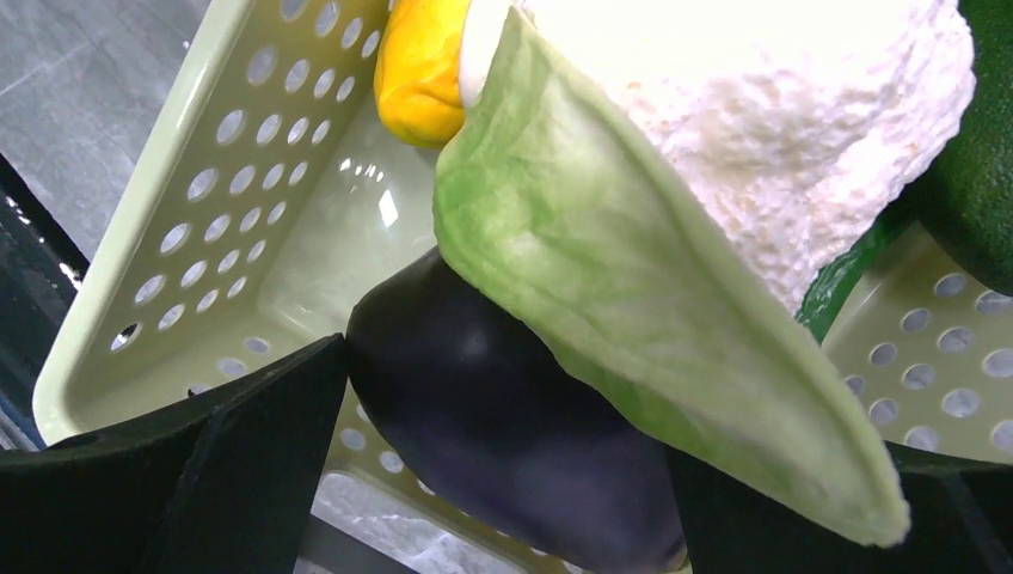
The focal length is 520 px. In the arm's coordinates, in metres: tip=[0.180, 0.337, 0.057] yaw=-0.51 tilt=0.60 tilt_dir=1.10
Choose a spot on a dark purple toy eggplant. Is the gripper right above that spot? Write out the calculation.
Dark purple toy eggplant: pixel (478, 395)
Where the gripper would land: (495, 349)
Error right in the image ≈ -0.002 m
Error up in the image ≈ 0.005 m, after correcting for the viewing angle (in raw pixels, the point is below the landing spot)
Image right, in the arm's axes = (cos(yaw), sin(yaw)) = (cos(-0.51), sin(-0.51)) = (0.873, -0.488)
Image up, in the arm's axes = (-sin(yaw), cos(yaw)) = (0.488, 0.873)
Move = error right · image right + error up · image up = -0.002 · (0.873, -0.488) + 0.005 · (0.488, 0.873) = (0.001, 0.005) m
Target = tip + move = (0.180, 0.337) + (0.001, 0.005) = (0.181, 0.342) m
Distance to move = √(0.001² + 0.005²) = 0.005 m
Lined up (within 0.02 m)? 0.005 < 0.02, so yes
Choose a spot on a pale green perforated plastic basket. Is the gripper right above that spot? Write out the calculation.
Pale green perforated plastic basket: pixel (179, 239)
Where the gripper would land: (495, 349)
Error right in the image ≈ -0.070 m
Error up in the image ≈ 0.037 m
Image right, in the arm's axes = (cos(yaw), sin(yaw)) = (cos(-0.51), sin(-0.51)) = (0.873, -0.488)
Image up, in the arm's axes = (-sin(yaw), cos(yaw)) = (0.488, 0.873)
Move = error right · image right + error up · image up = -0.070 · (0.873, -0.488) + 0.037 · (0.488, 0.873) = (-0.043, 0.066) m
Target = tip + move = (0.180, 0.337) + (-0.043, 0.066) = (0.137, 0.403) m
Distance to move = √((-0.043)² + 0.066²) = 0.079 m
Lined up (within 0.02 m)? 0.079 ≥ 0.02, so no
